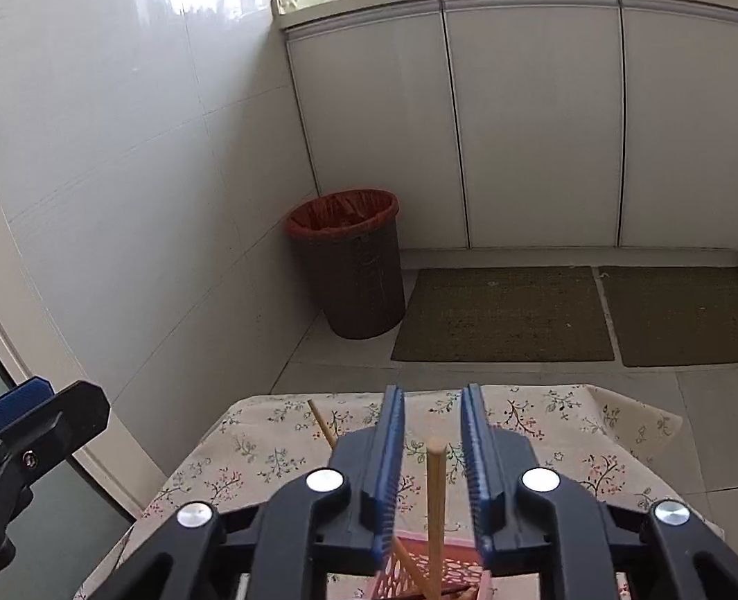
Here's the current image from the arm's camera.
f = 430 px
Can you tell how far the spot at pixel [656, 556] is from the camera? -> 5.5 cm
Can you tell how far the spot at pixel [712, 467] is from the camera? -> 51.9 cm
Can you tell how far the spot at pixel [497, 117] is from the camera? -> 89.8 cm
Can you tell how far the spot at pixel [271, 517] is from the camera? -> 7.4 cm
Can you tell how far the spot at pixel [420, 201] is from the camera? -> 109.5 cm
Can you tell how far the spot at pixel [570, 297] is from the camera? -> 99.5 cm
